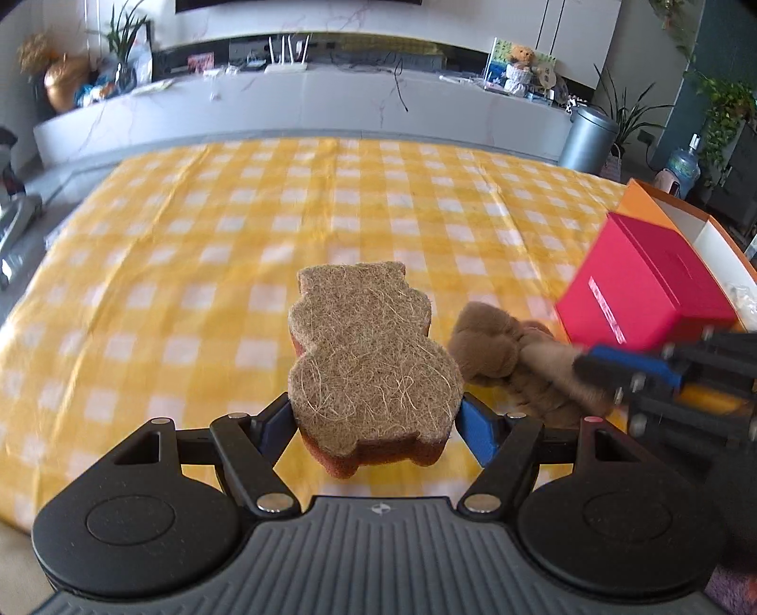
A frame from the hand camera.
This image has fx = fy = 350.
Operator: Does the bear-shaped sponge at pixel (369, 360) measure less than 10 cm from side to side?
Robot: Yes.
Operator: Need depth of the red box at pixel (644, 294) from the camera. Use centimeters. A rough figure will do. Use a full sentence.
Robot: From where the picture was taken, the red box at pixel (644, 294) is about 20 cm away.
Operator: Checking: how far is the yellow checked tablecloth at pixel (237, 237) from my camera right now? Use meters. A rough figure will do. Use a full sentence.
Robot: The yellow checked tablecloth at pixel (237, 237) lies at roughly 0.33 m from the camera.
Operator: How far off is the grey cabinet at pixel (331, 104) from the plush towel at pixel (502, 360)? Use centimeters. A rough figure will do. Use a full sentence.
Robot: The real-world distance between the plush towel at pixel (502, 360) and the grey cabinet at pixel (331, 104) is approximately 158 cm.
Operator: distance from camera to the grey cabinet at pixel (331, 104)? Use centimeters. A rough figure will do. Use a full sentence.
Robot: From where the picture was taken, the grey cabinet at pixel (331, 104) is about 141 cm away.
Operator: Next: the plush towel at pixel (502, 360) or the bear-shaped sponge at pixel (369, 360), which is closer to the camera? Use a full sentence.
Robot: Of the two, the plush towel at pixel (502, 360) and the bear-shaped sponge at pixel (369, 360), the one nearest the camera is the bear-shaped sponge.
